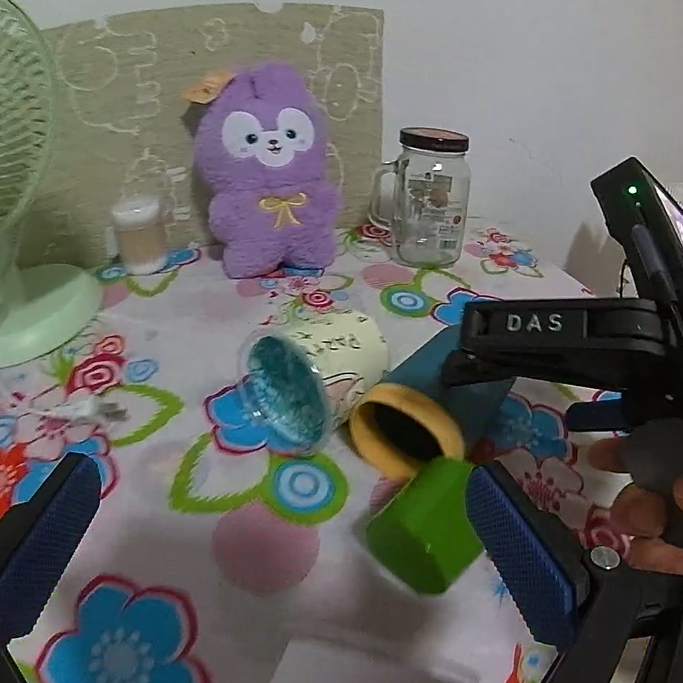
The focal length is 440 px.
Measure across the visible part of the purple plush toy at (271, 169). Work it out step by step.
Real size ≈ 12.1 cm
Edge pixels: (207, 182), (326, 159)
Size in pixels = √((326 - 207)² + (182 - 159)²) = 121 px
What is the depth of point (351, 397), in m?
0.242
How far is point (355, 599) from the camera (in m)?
0.178
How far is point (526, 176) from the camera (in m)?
0.595
